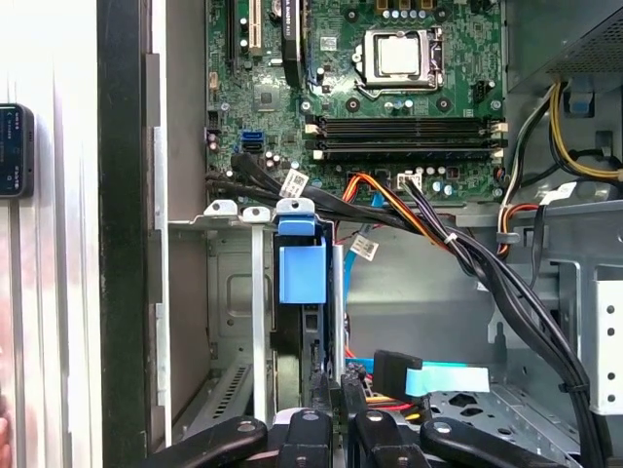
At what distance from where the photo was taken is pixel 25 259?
332 mm

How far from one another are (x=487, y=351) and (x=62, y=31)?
462 mm

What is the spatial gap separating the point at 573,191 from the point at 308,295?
0.185 meters

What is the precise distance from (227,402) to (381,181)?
182mm

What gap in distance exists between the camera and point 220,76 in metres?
0.314

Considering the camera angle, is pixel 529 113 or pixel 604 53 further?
pixel 529 113

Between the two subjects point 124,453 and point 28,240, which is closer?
point 124,453

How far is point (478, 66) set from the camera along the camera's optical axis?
12.43 inches

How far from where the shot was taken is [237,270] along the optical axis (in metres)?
0.329

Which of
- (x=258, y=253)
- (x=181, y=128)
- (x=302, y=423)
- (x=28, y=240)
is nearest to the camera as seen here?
(x=302, y=423)

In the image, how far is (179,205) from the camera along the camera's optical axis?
23.9 centimetres

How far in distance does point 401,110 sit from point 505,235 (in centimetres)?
12.8

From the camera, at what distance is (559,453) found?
202mm

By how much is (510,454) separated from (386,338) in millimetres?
244

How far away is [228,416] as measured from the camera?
22.2 cm

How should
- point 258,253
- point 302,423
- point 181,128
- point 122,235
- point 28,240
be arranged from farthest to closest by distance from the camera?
1. point 28,240
2. point 181,128
3. point 258,253
4. point 122,235
5. point 302,423

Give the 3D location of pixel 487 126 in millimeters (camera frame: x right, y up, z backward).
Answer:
(139, 88, -302)

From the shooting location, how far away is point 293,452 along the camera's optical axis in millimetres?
90

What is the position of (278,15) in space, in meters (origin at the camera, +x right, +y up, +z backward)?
(-0.026, 0.180, -0.309)

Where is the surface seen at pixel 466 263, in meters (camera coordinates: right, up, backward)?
(0.104, -0.017, -0.257)

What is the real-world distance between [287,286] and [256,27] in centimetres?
22.9

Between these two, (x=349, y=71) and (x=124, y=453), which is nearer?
(x=124, y=453)

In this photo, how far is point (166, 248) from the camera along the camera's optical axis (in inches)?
6.54
